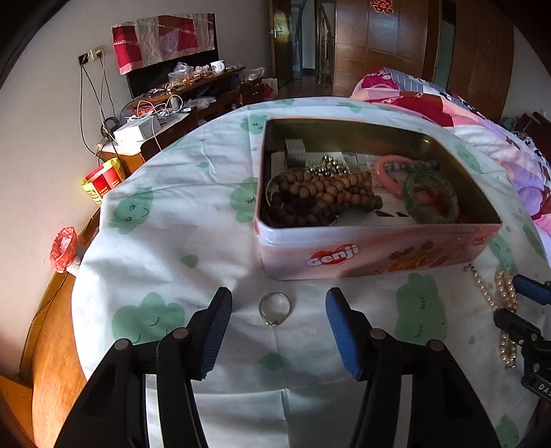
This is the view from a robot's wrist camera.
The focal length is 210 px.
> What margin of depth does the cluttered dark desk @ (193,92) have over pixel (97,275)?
About 96.1 centimeters further away.
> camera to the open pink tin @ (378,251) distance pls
Roughly 10.9 centimeters.
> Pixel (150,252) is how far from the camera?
Roughly 13.1 centimeters from the viewpoint.
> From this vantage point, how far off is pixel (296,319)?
11.5 centimeters, roughly.
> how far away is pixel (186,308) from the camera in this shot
The depth is 11.1 centimeters.
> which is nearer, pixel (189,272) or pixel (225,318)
The closer one is pixel (225,318).
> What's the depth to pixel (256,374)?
I'd say 9.1 centimeters.
